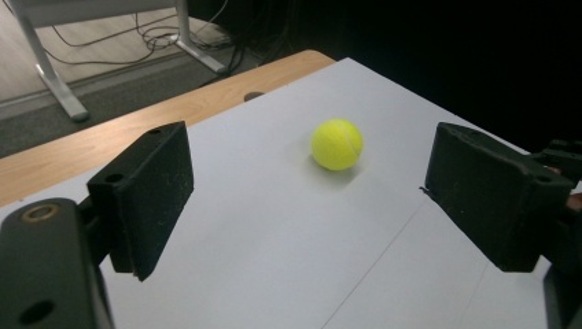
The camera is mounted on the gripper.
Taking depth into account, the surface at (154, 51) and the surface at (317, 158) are 1.919 m apart.
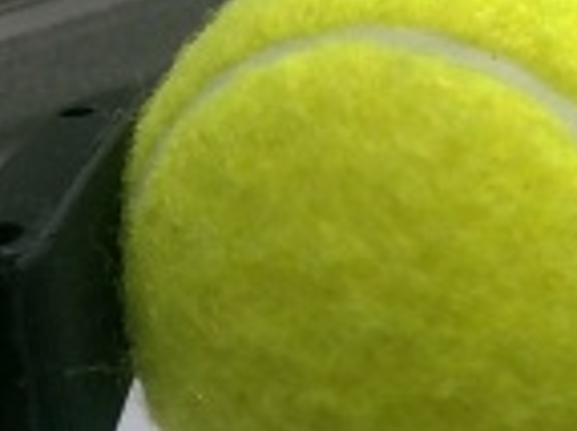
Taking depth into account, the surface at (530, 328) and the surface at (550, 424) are 0.007 m apart.
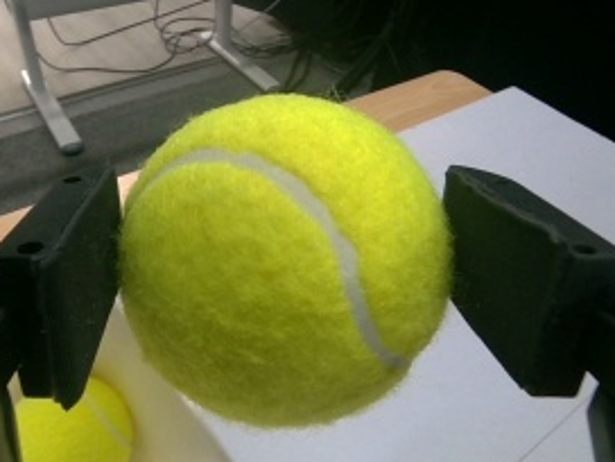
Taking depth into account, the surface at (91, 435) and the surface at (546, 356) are 0.239 m apart.
